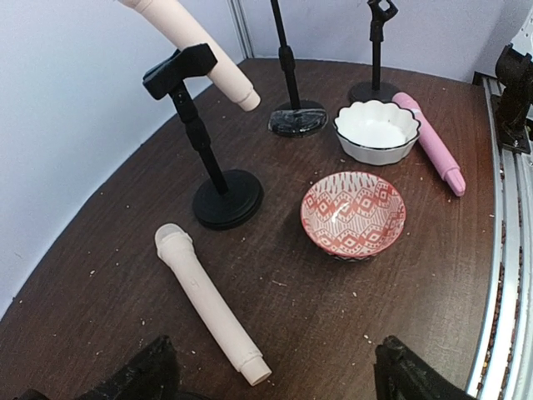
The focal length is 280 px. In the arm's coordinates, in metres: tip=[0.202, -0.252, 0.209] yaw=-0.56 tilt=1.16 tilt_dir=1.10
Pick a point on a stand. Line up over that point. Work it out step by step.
Stand: at (228, 199)
Going straight down, the gripper lands at: (315, 390)
Error right in the image: about -0.105 m
Error up in the image: about 0.252 m
Image right, in the arm's axes = (cos(yaw), sin(yaw)) = (cos(-0.56), sin(-0.56)) = (0.847, -0.531)
Image up, in the arm's axes = (-sin(yaw), cos(yaw)) = (0.531, 0.847)
Move = error right * image right + error up * image up = -0.105 * (0.847, -0.531) + 0.252 * (0.531, 0.847) = (0.045, 0.269) m
Target = tip + move = (0.202, -0.252) + (0.045, 0.269) = (0.247, 0.017) m
Length of the move = sqrt(0.045^2 + 0.269^2) = 0.273 m
Lined up before the move (within 0.02 m)? 0.273 >= 0.02, so no
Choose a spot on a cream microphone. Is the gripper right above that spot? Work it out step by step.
Cream microphone: at (172, 242)
Going straight down, the gripper lands at: (315, 390)
Error right in the image: about -0.162 m
Error up in the image: about 0.169 m
Image right, in the arm's axes = (cos(yaw), sin(yaw)) = (cos(-0.56), sin(-0.56)) = (0.847, -0.531)
Image up, in the arm's axes = (-sin(yaw), cos(yaw)) = (0.531, 0.847)
Move = error right * image right + error up * image up = -0.162 * (0.847, -0.531) + 0.169 * (0.531, 0.847) = (-0.047, 0.229) m
Target = tip + move = (0.202, -0.252) + (-0.047, 0.229) = (0.155, -0.023) m
Length of the move = sqrt((-0.047)^2 + 0.229^2) = 0.234 m
Lined up (within 0.02 m)? 0.234 >= 0.02, so no
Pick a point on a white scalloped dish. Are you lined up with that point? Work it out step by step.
White scalloped dish: at (378, 133)
Going straight down, the gripper lands at: (315, 390)
Error right in the image: about 0.141 m
Error up in the image: about 0.366 m
Image right, in the arm's axes = (cos(yaw), sin(yaw)) = (cos(-0.56), sin(-0.56)) = (0.847, -0.531)
Image up, in the arm's axes = (-sin(yaw), cos(yaw)) = (0.531, 0.847)
Move = error right * image right + error up * image up = 0.141 * (0.847, -0.531) + 0.366 * (0.531, 0.847) = (0.314, 0.235) m
Target = tip + move = (0.202, -0.252) + (0.314, 0.235) = (0.516, -0.017) m
Length of the move = sqrt(0.314^2 + 0.235^2) = 0.392 m
Lined up (within 0.02 m)? 0.392 >= 0.02, so no
